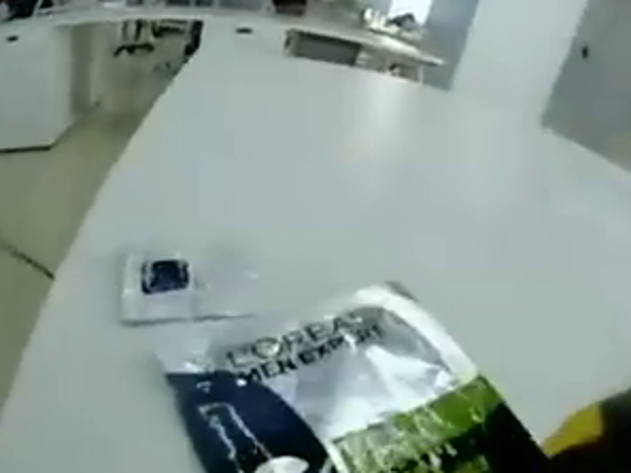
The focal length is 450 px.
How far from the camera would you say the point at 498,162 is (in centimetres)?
55.2

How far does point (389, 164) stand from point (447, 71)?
2425mm

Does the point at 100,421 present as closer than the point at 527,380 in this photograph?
Yes

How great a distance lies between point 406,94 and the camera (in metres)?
0.811

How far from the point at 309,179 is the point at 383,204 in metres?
0.059

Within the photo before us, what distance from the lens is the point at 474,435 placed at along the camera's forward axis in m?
0.134

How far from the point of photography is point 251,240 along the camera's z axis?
25.5 centimetres

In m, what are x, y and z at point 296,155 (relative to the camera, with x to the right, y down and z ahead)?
(-0.016, -0.071, 0.386)

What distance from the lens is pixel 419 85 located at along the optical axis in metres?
0.983

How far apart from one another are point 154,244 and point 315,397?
0.134 metres

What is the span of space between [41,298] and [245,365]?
137.6 cm

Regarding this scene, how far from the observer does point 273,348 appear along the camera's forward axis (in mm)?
172

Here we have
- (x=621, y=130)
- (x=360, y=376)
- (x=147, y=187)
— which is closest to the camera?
(x=360, y=376)

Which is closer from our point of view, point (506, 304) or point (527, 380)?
point (527, 380)

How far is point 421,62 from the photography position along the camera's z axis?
237.6cm

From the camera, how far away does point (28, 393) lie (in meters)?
0.139

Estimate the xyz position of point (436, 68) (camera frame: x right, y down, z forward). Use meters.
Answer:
(0.736, -1.104, 2.654)

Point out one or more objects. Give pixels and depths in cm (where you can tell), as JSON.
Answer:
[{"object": "small clear sachet", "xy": [166, 278]}, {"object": "flat skincare pouch", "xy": [353, 463], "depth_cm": 12.5}, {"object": "white table", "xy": [311, 208], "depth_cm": 30.3}]
